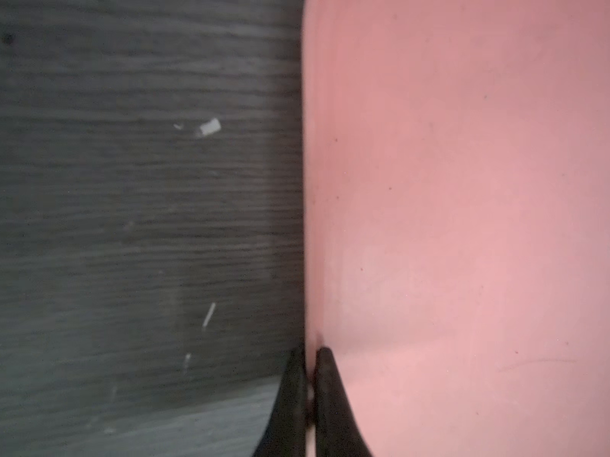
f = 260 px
Please compare the spot at (x=524, y=368) and the spot at (x=204, y=160) and say which is nearer to the camera.

The spot at (x=204, y=160).

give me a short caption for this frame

Gripper at a pink object's edge

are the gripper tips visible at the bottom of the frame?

Yes, they're visible.

I'd like to know the distance between the spot at (x=475, y=224) and the tray at pixel (x=488, y=198). Use inches.

About 0.4 in.

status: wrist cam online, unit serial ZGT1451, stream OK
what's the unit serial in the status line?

The unit serial is ZGT1451.

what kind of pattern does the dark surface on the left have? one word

Woodgrain

Could you estimate how far the tray at pixel (x=488, y=198) is from the camera, in inches?

About 3.6 in.

